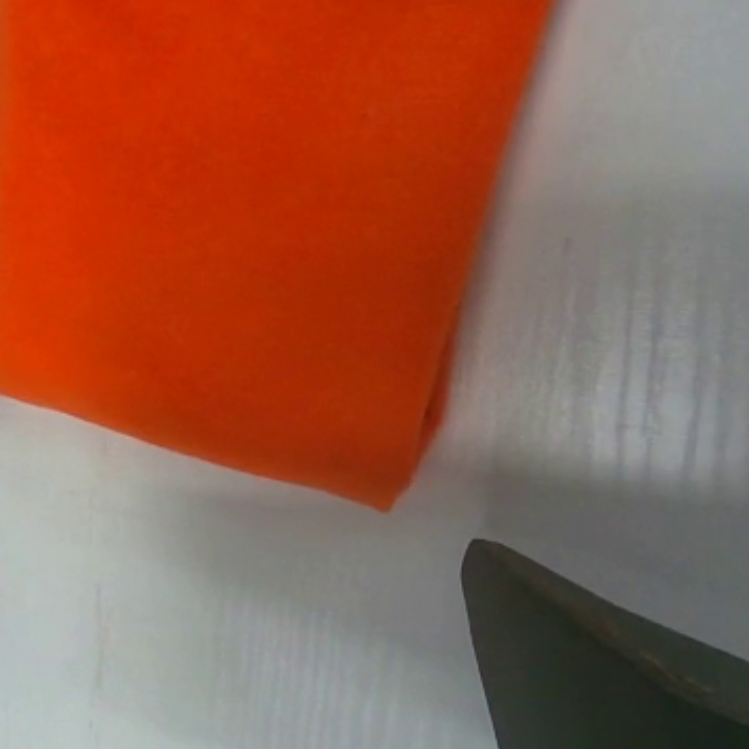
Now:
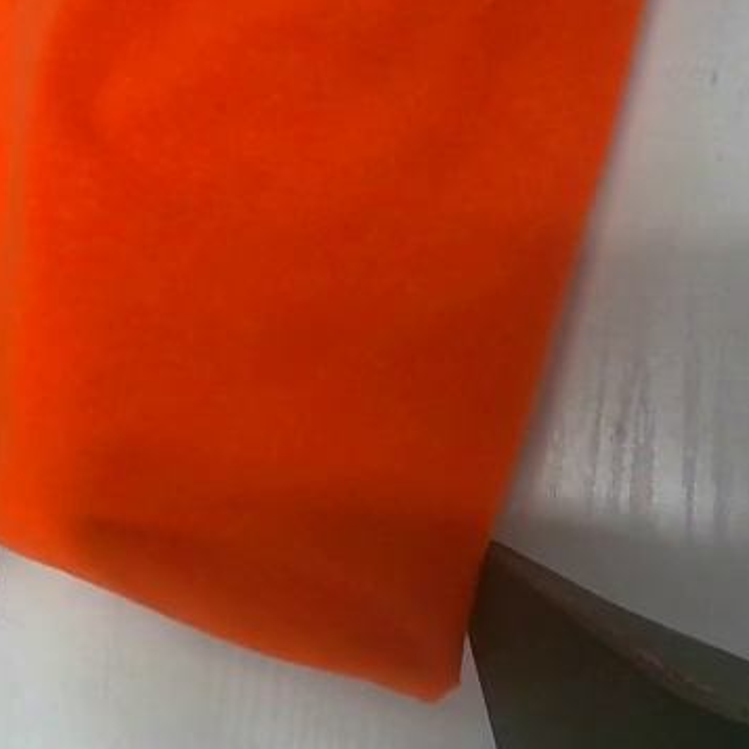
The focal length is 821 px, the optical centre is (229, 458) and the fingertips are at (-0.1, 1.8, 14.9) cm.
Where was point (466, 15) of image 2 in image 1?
out of view
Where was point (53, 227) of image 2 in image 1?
[37, 64]
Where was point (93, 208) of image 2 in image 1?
[75, 44]
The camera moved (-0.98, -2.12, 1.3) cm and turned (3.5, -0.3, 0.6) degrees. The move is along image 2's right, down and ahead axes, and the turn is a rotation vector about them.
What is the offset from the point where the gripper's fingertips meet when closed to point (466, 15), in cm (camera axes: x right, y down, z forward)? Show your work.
In image 1: out of view, so can't triangulate
Depth by eye ≈ 13.8 cm
Right of the camera = (x - centre x) × depth / focal length = (466 - 229) × 13.8 / 821 = 4.0 cm
Down from the camera = (y - centre y) × depth / focal length = (15 - 458) × 13.8 / 821 = -7.4 cm
From the fingertips = (right, down, depth) - fingertips = (4.0, -7.4, 13.8) - (-0.1, 1.8, 14.9) = (4.1, -9.2, -1.1) cm
Would closing now pinch that exact spot? no
